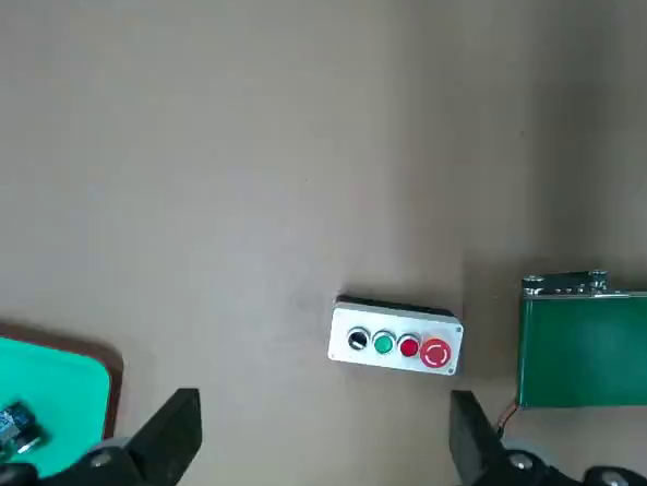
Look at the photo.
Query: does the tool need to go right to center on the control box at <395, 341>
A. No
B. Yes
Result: B
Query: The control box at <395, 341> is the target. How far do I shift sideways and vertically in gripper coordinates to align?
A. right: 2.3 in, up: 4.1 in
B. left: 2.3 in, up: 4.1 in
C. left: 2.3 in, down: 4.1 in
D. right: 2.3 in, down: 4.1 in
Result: D
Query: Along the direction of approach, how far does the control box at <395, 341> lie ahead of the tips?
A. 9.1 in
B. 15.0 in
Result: B
